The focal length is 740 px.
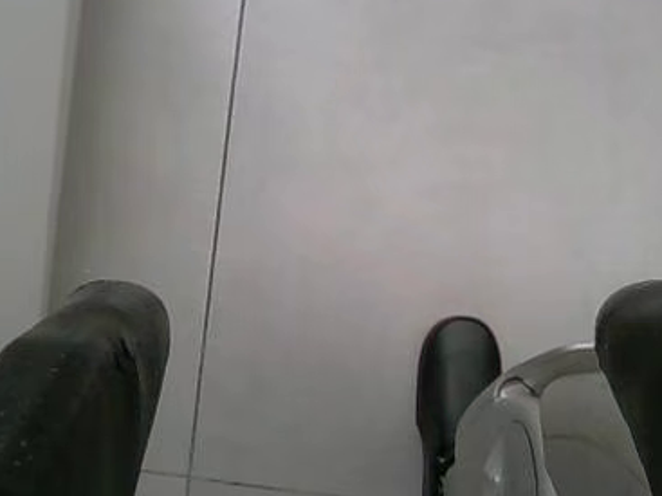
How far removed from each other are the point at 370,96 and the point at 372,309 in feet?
0.600

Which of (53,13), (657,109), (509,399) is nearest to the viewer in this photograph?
(509,399)

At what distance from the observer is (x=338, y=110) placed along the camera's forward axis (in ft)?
2.092

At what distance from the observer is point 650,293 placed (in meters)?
0.094

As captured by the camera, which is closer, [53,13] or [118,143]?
[53,13]

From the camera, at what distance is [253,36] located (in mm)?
634

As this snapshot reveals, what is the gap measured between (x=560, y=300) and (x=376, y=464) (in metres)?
0.215

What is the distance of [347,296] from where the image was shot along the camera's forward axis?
2.091 ft

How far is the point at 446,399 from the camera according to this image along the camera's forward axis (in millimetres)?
619

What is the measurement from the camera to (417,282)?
636 mm

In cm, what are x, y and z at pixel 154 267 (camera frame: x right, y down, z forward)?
(-15.4, 1.8, 64.5)

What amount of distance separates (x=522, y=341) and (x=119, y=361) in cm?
59.0

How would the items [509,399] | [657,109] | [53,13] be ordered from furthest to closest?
[657,109], [53,13], [509,399]

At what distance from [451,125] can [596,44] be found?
13.9 centimetres

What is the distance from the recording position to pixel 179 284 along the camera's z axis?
64.4 cm

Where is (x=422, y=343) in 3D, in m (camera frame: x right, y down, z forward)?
(0.080, 0.084, 0.638)

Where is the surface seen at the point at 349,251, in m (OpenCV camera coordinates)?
(0.016, 0.003, 0.637)

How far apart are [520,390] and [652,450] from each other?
0.756 feet

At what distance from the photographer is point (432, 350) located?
0.633 metres

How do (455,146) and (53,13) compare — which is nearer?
(53,13)

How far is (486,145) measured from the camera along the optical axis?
2.078 feet

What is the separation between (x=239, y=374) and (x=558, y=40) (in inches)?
15.57

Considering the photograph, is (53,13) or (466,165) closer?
(53,13)
